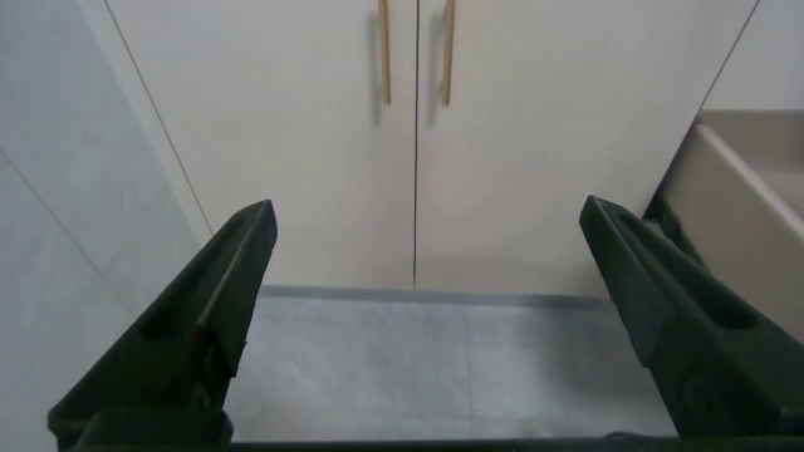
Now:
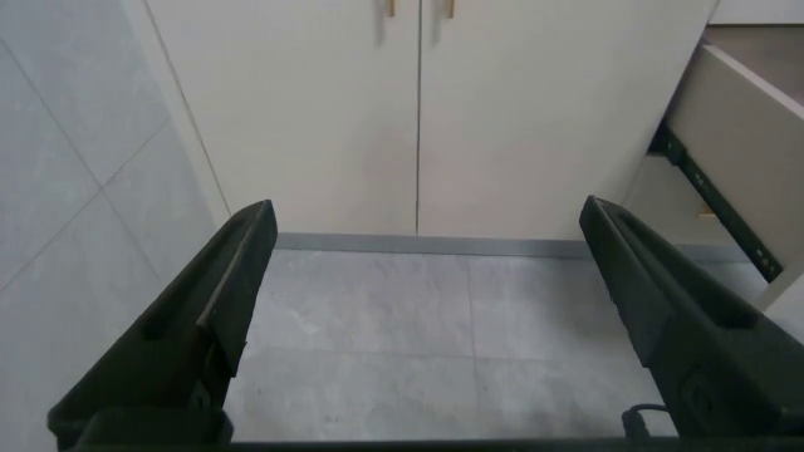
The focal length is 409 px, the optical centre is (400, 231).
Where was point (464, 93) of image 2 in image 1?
[460, 167]
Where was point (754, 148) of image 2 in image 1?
[747, 243]
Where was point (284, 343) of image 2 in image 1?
[283, 401]
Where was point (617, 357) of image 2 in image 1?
[613, 416]
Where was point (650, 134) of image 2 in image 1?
[645, 204]
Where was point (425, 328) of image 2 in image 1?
[423, 384]
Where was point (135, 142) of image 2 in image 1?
[133, 220]
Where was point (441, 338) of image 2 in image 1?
[439, 395]
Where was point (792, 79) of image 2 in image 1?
[784, 159]
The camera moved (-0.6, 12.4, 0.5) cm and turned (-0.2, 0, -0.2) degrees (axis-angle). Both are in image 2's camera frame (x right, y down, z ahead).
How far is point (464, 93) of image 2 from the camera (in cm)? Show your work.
In image 1: (460, 167)
Lens distortion: small
With the camera's turn undone = (460, 167) rotated by (0.2, 0, 0.2) degrees = (460, 166)
Shift in y = 166 - 93 = 73 px
Pixels from centre = 166 - 231 = -65 px
Depth = (focal length · move down - pixels from centre · move ahead) / shift = (409 · 12.4 - (-65) · 0.5) / 73 = (5071.6 - (-32.5)) / 73 = 5104.1 / 73 = 69.9 cm
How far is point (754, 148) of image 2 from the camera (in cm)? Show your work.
In image 1: (747, 243)
Lens distortion: small
With the camera's turn undone = (747, 243) rotated by (0.2, 0, 0.2) degrees = (747, 243)
Shift in y = 243 - 148 = 95 px
Pixels from centre = 243 - 231 = 12 px
Depth = (focal length · move down - pixels from centre · move ahead) / shift = (409 · 12.4 - 12 · 0.5) / 95 = (5071.6 - 6) / 95 = 5065.6 / 95 = 53.3 cm
